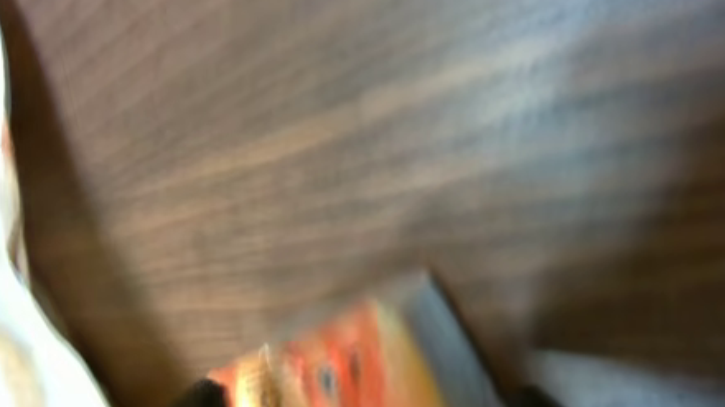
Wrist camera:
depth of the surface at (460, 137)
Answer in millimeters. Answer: 104
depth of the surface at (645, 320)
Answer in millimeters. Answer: 96
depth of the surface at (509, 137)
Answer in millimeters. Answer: 100
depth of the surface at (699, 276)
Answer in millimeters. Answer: 91
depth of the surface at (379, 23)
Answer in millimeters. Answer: 107
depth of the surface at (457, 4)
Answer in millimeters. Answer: 99
